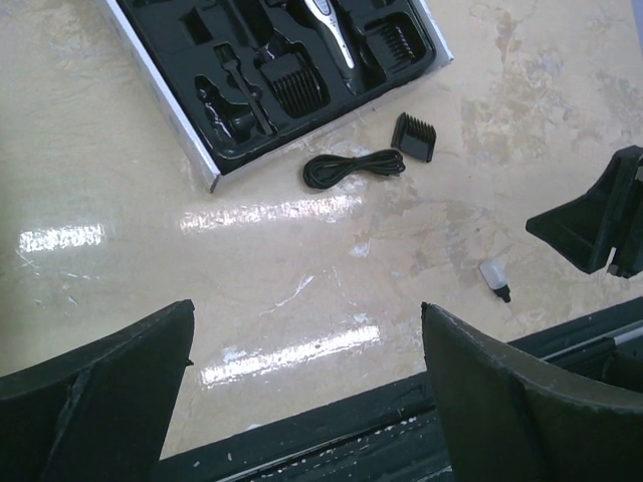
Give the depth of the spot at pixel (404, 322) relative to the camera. 41.7 centimeters
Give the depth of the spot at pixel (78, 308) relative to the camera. 31.0 centimeters
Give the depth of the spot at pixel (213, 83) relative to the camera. 31.2 centimeters
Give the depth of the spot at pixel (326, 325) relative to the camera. 38.5 centimeters
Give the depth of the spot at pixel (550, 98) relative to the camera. 53.2 centimeters
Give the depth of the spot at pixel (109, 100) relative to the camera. 33.2 centimeters
